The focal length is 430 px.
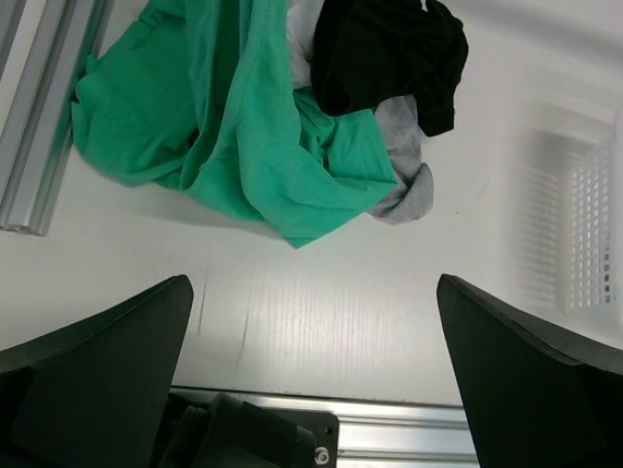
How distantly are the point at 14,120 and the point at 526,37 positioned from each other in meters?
0.588

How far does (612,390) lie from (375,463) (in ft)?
1.258

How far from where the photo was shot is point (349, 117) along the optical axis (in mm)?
392

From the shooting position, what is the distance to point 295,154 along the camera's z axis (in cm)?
34.1

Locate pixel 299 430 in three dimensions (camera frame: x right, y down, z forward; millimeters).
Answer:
(-7, 117, 254)

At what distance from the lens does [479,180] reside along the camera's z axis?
48.6cm

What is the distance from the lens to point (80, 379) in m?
0.082

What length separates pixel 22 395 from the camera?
0.066 m

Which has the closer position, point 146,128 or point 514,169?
point 146,128

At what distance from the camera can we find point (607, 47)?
587 mm

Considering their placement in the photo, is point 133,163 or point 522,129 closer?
point 133,163

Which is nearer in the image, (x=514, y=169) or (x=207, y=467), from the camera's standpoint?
(x=207, y=467)

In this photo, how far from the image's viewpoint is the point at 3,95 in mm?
359

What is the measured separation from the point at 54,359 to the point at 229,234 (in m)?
0.331

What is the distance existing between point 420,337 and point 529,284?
5.86 inches

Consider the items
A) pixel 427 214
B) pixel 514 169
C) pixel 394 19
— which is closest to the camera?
pixel 394 19

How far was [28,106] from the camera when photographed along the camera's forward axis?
0.359 m

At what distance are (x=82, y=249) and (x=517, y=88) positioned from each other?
52.3 cm

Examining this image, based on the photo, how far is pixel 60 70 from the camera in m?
0.372

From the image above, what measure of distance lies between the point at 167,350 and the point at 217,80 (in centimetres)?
19.0

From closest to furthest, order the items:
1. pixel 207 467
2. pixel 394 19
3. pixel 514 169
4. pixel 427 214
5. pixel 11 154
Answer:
pixel 207 467
pixel 11 154
pixel 394 19
pixel 427 214
pixel 514 169

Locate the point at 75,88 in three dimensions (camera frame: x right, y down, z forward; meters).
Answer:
(-0.206, -0.127, 0.373)

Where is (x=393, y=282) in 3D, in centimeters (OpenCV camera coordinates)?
(8.3, 4.9, 43.5)
